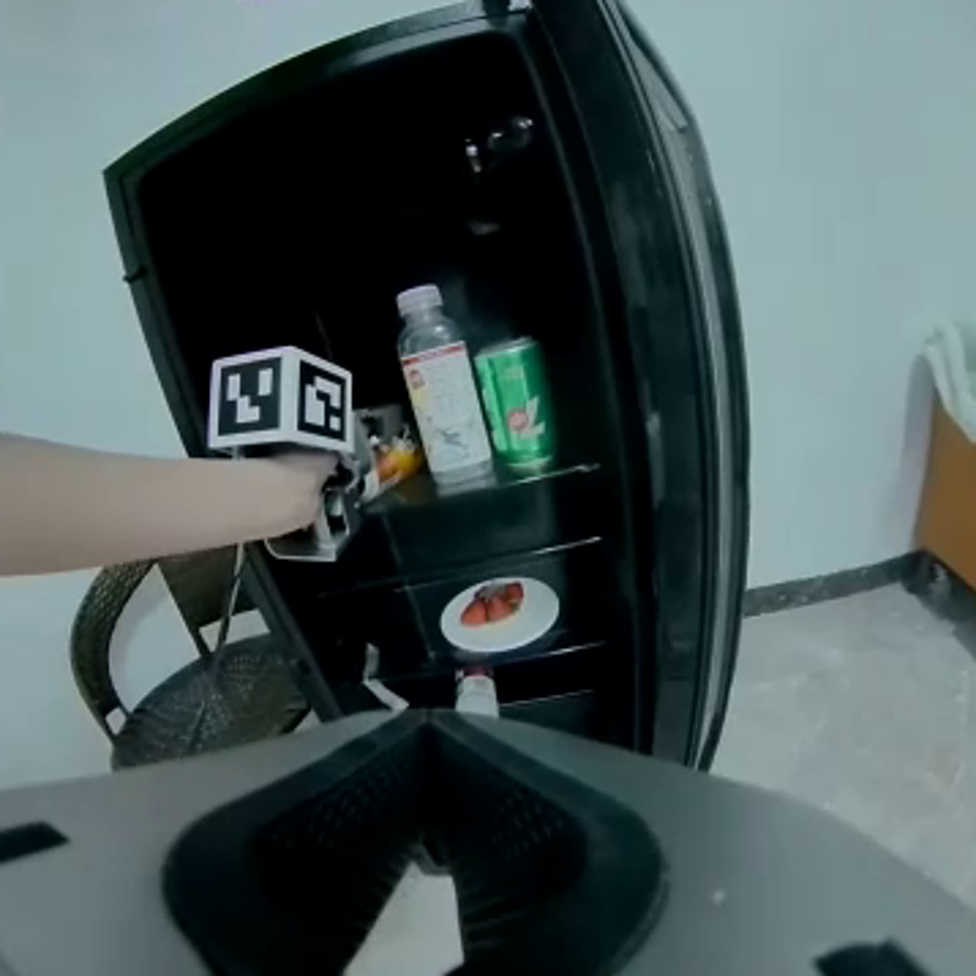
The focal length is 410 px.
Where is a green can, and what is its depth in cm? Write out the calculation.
Position in the image: (511, 369)
Edges: (505, 344), (530, 470)
Apparent size = sqrt((530 - 505)^2 + (470 - 344)^2) = 128 px
Physical size: about 11.4 cm
Distance from the camera = focal length * physical size / apparent size = 410 * 11.4 / 128 = 36.5 cm
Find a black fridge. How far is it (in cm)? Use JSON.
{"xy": [505, 151], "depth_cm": 24.8}
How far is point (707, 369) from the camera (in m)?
0.217
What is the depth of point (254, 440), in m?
0.262
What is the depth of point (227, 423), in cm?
26.6
